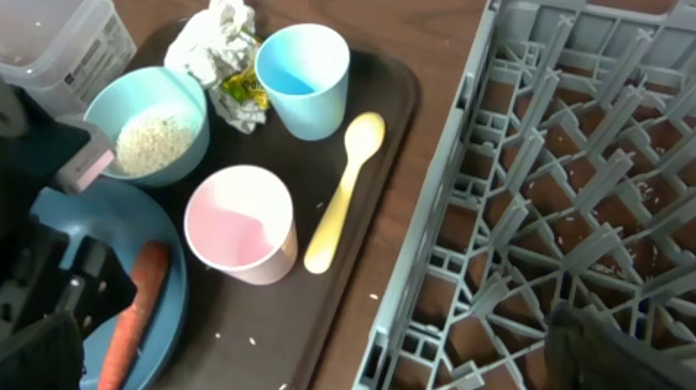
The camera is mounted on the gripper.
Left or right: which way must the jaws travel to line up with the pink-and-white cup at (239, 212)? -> left
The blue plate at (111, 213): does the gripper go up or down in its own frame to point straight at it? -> down
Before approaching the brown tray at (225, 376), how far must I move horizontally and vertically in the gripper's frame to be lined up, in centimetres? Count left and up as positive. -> (6.0, -21.7)
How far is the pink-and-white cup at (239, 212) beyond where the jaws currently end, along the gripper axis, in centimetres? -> 26.2
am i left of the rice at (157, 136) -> Nope.
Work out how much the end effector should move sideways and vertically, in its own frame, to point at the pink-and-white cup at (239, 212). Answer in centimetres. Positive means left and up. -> (5.4, -11.4)
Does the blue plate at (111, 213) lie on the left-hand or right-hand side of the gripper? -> left
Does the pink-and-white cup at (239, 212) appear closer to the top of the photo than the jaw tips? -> Yep.
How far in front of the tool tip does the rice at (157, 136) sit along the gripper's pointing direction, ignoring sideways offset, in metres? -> 0.361
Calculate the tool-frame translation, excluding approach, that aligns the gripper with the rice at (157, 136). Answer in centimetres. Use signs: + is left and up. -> (14.5, -8.5)
